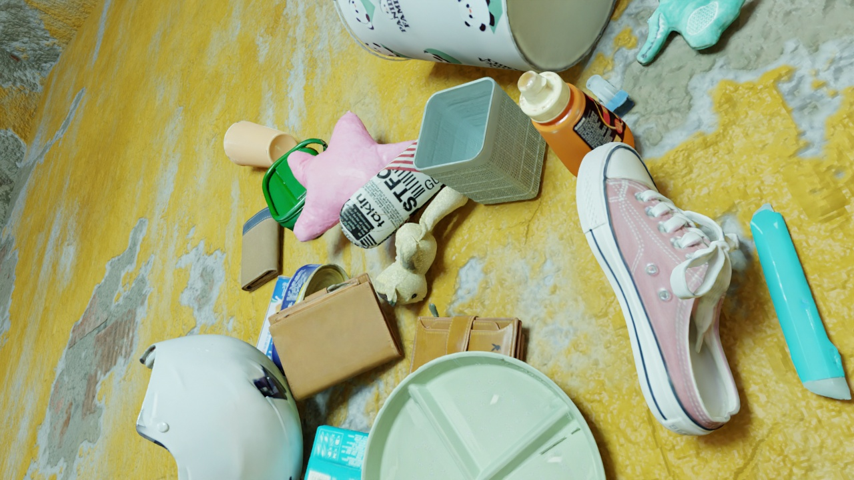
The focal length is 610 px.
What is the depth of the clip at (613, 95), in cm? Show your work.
Edge pixels: (587, 80), (631, 109)
Physical span ≈ 5.2 cm
Span in the image = sqrt((631 - 587)^2 + (109 - 80)^2) = 53 px
Distance from the camera = focal length * physical span / span in the image = 610 * 5.2 / 53 = 59.8 cm
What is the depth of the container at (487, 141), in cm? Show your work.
Edge pixels: (416, 140), (545, 141)
Physical span ≈ 13.3 cm
Span in the image = sqrt((545 - 416)^2 + (141 - 140)^2) = 129 px
Distance from the camera = focal length * physical span / span in the image = 610 * 13.3 / 129 = 62.9 cm
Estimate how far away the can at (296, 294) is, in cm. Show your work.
Edge pixels: (336, 264), (268, 356)
Physical span ≈ 14.3 cm
Span in the image = sqrt((336 - 268)^2 + (356 - 264)^2) = 114 px
Distance from the camera = focal length * physical span / span in the image = 610 * 14.3 / 114 = 76.5 cm
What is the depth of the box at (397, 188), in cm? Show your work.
Edge pixels: (347, 238), (421, 172)
Physical span ≈ 11.7 cm
Span in the image = sqrt((421 - 347)^2 + (238 - 172)^2) = 99 px
Distance from the camera = focal length * physical span / span in the image = 610 * 11.7 / 99 = 72.1 cm
